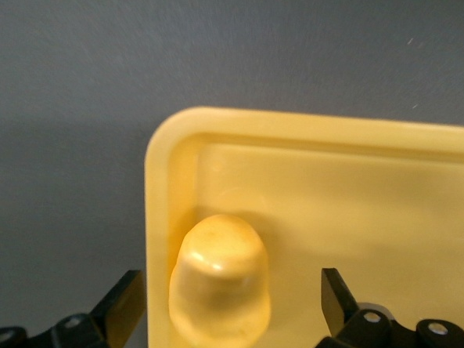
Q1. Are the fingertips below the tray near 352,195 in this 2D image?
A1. yes

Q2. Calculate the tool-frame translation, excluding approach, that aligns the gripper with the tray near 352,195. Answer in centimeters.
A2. right by 7.6 centimeters; up by 4.5 centimeters

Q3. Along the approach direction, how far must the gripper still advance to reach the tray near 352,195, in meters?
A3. 0.039 meters

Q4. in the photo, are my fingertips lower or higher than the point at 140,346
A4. higher

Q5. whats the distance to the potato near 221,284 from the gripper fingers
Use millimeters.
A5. 8 millimeters

